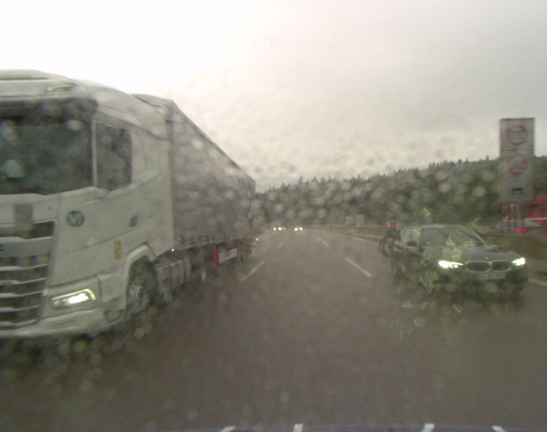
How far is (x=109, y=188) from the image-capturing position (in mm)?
5684

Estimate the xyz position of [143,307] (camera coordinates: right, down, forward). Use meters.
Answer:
(-2.00, 1.41, 6.04)

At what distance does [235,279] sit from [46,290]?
799 centimetres

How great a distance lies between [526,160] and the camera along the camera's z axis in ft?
41.9

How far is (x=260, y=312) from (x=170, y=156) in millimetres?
3501

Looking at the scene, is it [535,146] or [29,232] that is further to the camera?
[535,146]

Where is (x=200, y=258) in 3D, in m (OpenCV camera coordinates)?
(-1.76, 1.05, 9.54)

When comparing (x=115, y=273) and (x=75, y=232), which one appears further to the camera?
(x=115, y=273)

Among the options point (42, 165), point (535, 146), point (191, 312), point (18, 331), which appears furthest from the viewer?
point (535, 146)

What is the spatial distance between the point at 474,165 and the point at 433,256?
232 inches

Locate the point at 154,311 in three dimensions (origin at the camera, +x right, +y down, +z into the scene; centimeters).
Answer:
(-200, 162, 663)

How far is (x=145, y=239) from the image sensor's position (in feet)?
20.7

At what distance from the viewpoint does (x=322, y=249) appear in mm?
24791

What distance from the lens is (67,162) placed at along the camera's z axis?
714cm

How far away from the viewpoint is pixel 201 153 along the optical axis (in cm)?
996

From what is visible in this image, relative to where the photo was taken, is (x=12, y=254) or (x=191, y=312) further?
(x=191, y=312)

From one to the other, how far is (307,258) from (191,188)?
35.2ft

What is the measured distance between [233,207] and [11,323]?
9796mm

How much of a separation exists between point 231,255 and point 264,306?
18.9 ft

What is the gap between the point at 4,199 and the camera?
192 inches

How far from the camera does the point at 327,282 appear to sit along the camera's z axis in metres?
11.1

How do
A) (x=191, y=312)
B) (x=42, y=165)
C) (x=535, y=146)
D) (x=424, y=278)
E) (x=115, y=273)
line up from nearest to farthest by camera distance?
(x=115, y=273) → (x=42, y=165) → (x=191, y=312) → (x=424, y=278) → (x=535, y=146)

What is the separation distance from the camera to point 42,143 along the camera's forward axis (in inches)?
253
